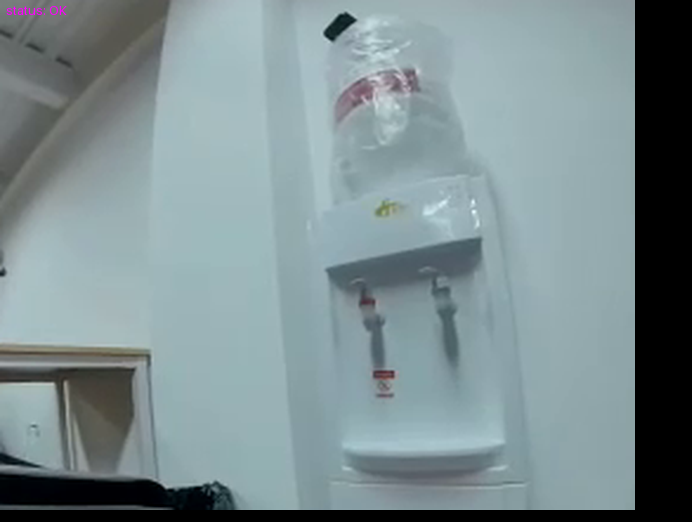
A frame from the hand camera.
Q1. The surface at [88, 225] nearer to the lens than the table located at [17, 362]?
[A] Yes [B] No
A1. [B]

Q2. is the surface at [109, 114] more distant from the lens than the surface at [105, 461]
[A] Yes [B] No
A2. [A]

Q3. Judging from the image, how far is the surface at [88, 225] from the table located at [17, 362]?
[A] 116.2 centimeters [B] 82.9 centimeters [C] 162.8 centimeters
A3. [A]

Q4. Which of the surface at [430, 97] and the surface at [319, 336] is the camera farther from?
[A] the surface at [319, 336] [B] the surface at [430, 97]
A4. [B]

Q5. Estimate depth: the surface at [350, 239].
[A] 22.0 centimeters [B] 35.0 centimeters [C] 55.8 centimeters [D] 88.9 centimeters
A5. [C]

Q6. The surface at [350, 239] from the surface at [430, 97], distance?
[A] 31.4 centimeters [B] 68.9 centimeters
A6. [A]

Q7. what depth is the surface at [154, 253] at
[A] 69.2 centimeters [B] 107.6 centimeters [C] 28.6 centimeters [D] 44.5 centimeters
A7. [B]

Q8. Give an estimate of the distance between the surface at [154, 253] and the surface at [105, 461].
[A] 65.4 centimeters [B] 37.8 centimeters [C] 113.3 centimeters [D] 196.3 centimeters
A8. [C]

